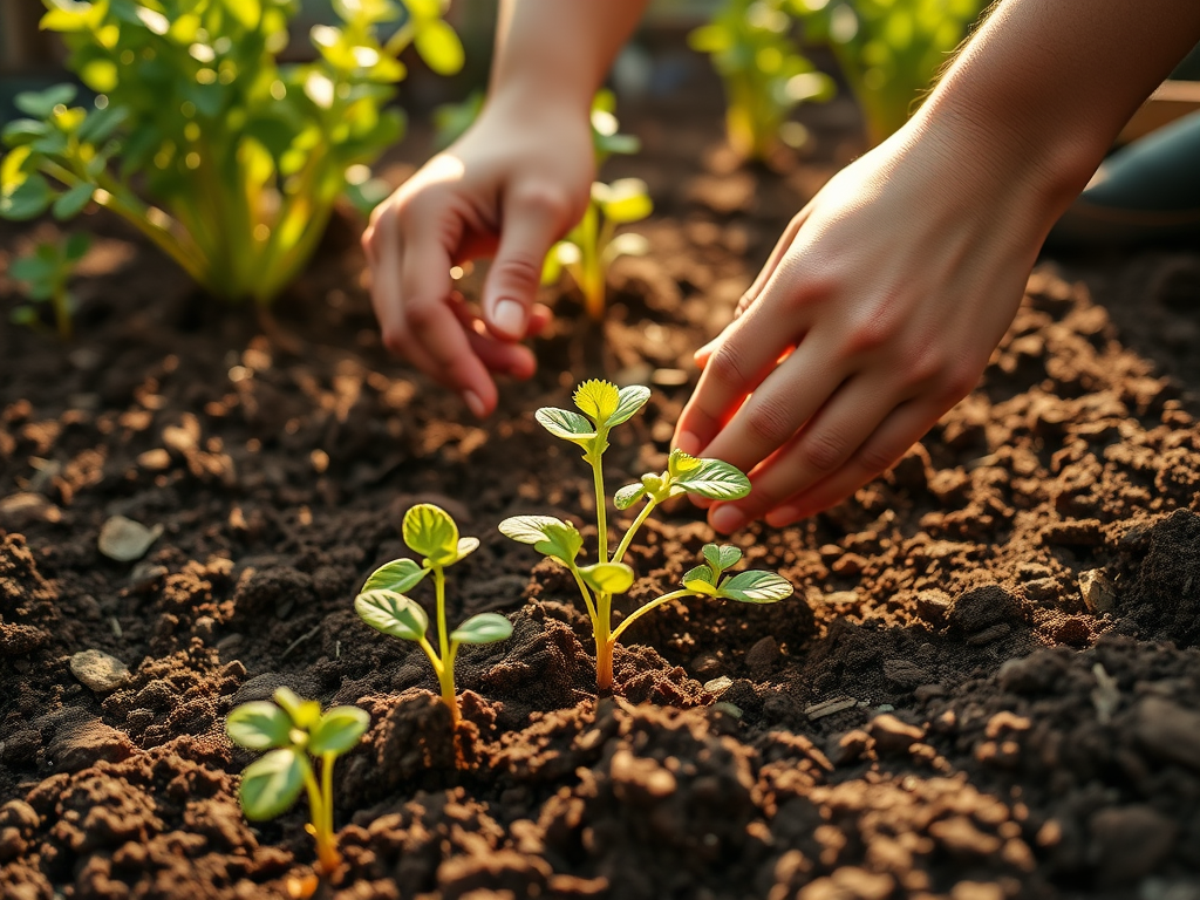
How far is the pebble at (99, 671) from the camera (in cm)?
53.0
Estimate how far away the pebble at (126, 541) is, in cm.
59.8
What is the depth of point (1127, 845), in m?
0.393
